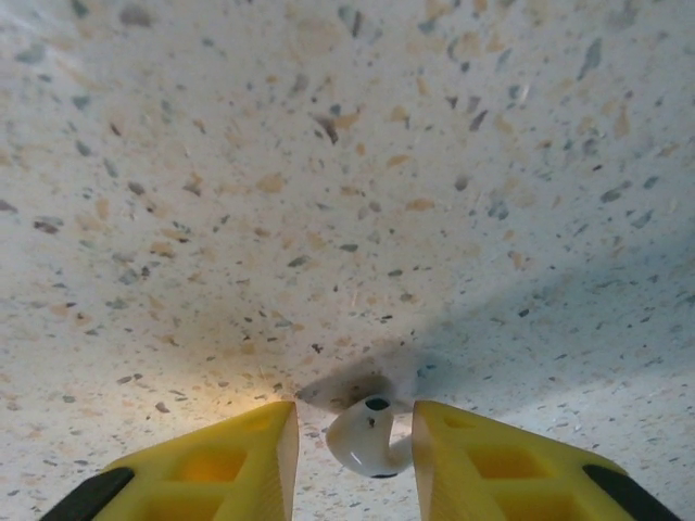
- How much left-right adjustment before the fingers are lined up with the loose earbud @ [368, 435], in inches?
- 0.1 in right
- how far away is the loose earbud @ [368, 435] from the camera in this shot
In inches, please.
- 3.5 in
